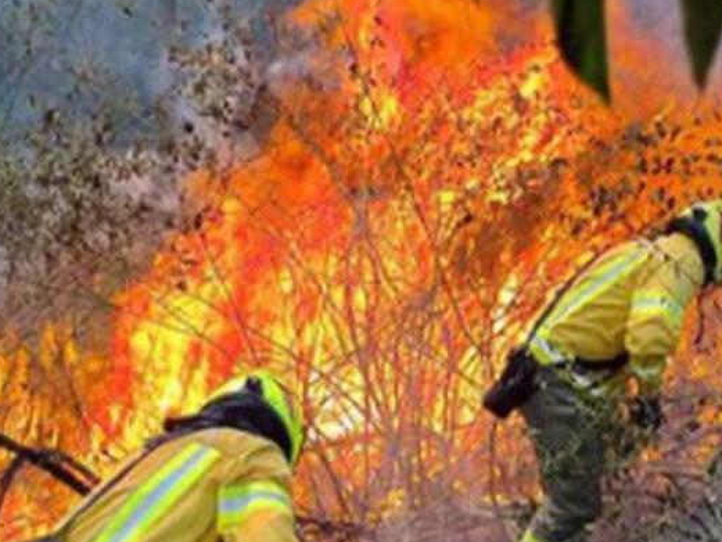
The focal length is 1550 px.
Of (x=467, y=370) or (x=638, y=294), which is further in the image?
(x=467, y=370)

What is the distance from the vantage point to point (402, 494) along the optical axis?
253 inches

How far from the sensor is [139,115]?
25.2ft

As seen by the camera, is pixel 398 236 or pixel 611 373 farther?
pixel 398 236

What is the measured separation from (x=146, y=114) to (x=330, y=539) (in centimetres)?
263

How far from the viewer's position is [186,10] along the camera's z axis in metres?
18.0

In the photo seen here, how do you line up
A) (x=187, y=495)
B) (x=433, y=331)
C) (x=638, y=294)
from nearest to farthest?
(x=187, y=495)
(x=638, y=294)
(x=433, y=331)

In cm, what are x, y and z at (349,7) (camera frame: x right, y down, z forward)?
(-6, -145, 860)

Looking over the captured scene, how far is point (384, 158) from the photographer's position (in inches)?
275

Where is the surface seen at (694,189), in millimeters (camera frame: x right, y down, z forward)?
(1748, -429, 8071)

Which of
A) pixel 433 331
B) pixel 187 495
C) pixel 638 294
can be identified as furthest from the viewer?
pixel 433 331

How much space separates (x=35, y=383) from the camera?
24.7 feet

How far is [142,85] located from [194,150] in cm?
1050

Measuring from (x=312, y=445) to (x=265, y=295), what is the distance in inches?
51.5

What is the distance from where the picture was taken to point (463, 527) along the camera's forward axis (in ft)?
22.1

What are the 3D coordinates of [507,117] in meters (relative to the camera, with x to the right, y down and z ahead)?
(0.67, -0.70, 7.09)

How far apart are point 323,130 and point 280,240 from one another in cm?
55

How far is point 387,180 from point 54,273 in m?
1.66

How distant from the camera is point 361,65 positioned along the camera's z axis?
741cm

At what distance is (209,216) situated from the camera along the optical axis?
7360 mm

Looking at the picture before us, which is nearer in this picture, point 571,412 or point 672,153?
point 571,412

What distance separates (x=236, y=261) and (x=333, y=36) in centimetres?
121

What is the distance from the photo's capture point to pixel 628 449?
5.39 meters
